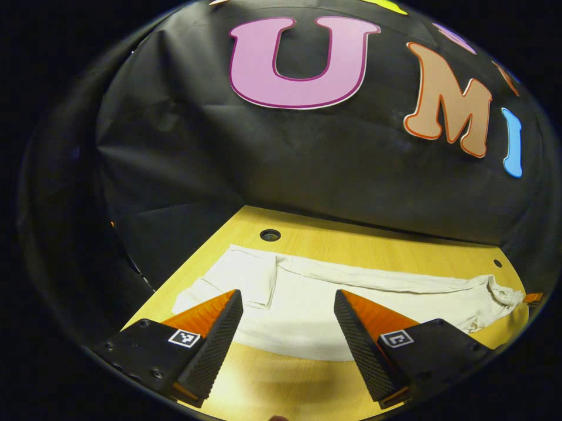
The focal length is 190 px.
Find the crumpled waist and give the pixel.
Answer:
[496, 292]

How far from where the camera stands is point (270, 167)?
38.6 cm

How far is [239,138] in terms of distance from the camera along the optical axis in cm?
35.3

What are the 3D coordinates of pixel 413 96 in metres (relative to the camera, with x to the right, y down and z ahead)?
(0.214, -0.217, 0.193)

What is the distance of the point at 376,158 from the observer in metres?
0.30

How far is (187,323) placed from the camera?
80mm

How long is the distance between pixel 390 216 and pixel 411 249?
0.372 ft

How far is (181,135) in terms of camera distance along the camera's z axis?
0.36m

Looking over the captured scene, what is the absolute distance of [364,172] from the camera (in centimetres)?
33.1

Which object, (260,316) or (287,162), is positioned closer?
(260,316)

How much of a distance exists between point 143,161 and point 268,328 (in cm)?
47.2

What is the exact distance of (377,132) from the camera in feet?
0.87

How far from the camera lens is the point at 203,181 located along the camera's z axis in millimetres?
444

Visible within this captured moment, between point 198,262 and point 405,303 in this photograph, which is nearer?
point 405,303

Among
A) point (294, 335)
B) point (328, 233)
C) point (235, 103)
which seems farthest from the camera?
point (328, 233)

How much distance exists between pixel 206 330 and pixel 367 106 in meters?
0.36

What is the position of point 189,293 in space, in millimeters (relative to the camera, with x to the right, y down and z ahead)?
(-146, 148, 244)

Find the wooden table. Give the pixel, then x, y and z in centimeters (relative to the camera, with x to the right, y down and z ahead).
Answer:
(361, 242), at (18.3, 8.4, 39.3)

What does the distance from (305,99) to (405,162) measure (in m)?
0.23
